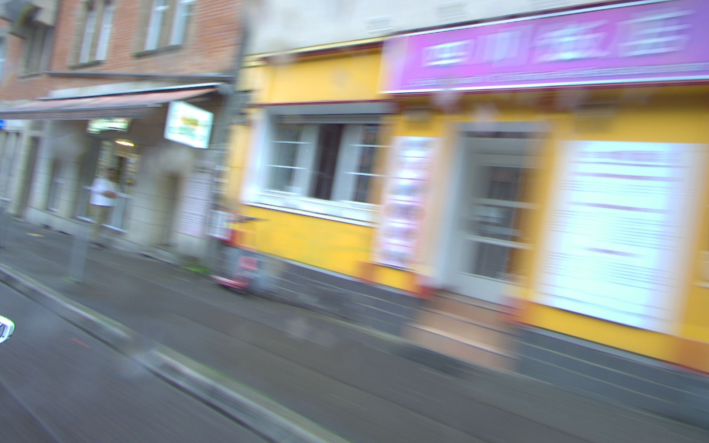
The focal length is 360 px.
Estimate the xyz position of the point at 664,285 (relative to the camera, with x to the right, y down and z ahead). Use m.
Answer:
(2.86, 0.48, 3.38)

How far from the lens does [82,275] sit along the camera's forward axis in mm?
5862

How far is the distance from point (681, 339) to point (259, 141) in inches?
243

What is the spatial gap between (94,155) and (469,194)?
1072 cm

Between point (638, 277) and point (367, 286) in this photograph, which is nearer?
point (638, 277)

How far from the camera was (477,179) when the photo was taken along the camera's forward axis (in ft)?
18.5

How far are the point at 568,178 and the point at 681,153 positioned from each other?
93 cm

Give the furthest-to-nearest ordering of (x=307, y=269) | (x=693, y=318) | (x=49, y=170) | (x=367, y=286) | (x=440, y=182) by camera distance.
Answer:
(x=49, y=170) → (x=307, y=269) → (x=367, y=286) → (x=440, y=182) → (x=693, y=318)

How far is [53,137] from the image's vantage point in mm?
11421

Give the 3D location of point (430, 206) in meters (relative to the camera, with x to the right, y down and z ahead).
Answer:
(0.93, -0.30, 4.61)

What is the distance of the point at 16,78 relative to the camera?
1382 centimetres

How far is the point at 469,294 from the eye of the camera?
218 inches

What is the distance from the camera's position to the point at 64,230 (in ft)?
33.7

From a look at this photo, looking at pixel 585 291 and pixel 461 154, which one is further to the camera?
pixel 461 154

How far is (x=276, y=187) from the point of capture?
6.82 metres

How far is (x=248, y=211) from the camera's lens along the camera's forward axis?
6.39 meters

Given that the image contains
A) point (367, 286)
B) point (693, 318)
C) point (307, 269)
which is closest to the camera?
point (693, 318)

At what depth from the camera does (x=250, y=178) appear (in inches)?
255

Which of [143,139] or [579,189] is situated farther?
[143,139]

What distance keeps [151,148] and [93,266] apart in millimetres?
2901

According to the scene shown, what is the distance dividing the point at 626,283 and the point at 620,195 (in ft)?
2.74

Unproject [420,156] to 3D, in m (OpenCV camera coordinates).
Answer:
(0.83, -0.93, 4.71)

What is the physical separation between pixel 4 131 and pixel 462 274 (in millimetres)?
17719
